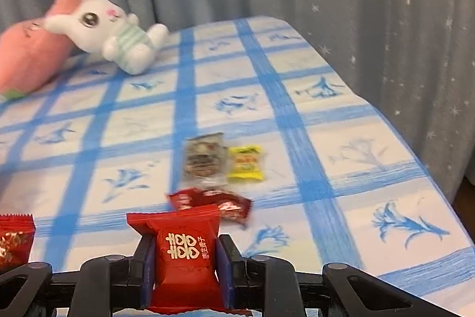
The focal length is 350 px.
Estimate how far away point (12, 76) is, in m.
0.547
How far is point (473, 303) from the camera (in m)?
0.165
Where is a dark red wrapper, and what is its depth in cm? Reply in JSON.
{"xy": [235, 207], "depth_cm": 27.9}
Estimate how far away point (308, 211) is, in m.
0.277
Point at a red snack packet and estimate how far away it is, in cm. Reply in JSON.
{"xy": [4, 241], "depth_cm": 16.8}
